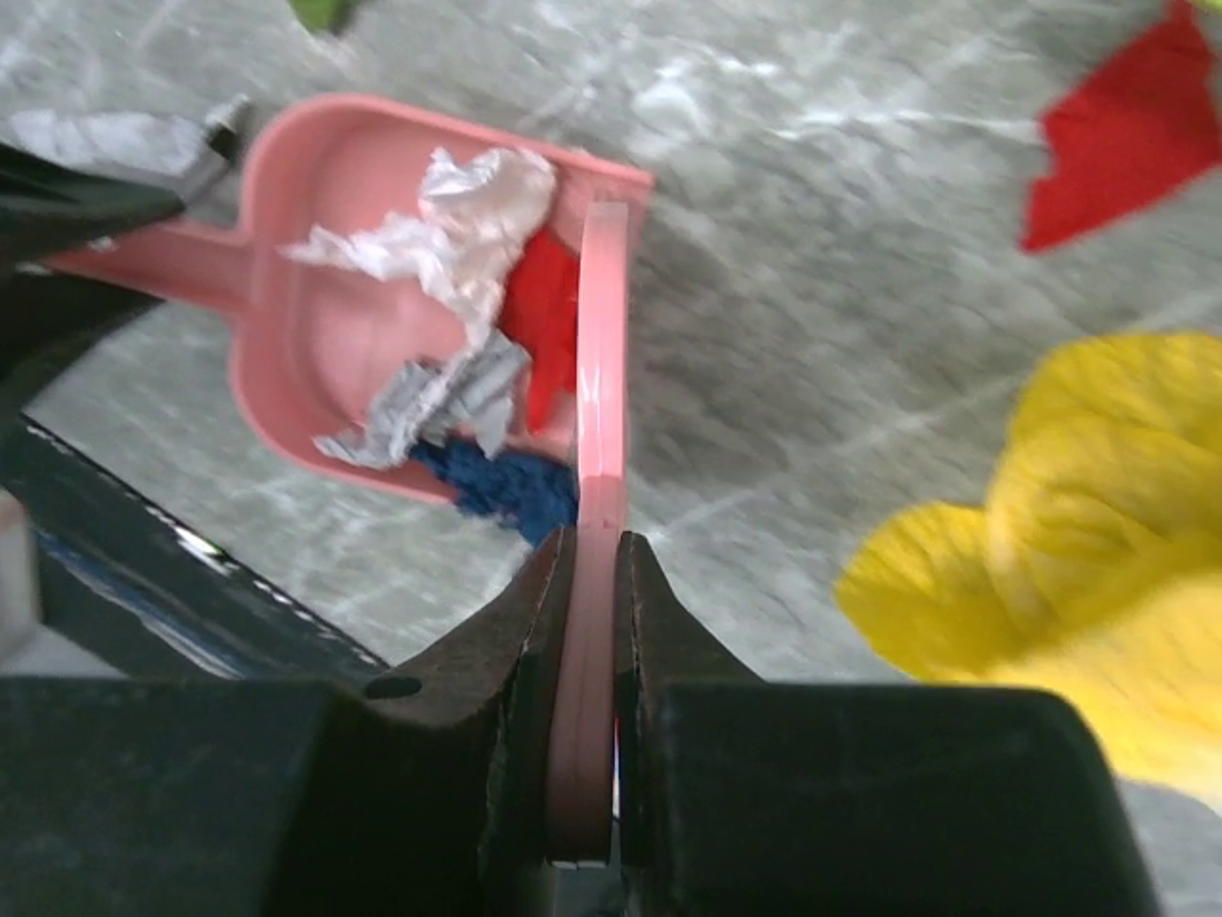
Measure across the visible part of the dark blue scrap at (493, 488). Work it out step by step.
Actual size ≈ 3.0 cm
Endpoints: (480, 516), (511, 451)
Apparent size = √((511 − 480)² + (516 − 451)²) = 72 px
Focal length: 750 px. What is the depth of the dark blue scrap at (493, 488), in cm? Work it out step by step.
Depth = focal length × actual size ÷ apparent size = 750 × 3.0 ÷ 72 = 31.2 cm
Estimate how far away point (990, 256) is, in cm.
24.5
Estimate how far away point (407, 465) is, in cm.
30.1
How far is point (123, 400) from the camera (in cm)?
33.6
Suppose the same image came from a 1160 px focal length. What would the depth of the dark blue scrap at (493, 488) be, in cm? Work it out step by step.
Depth = focal length × actual size ÷ apparent size = 1160 × 3.0 ÷ 72 = 48.3 cm
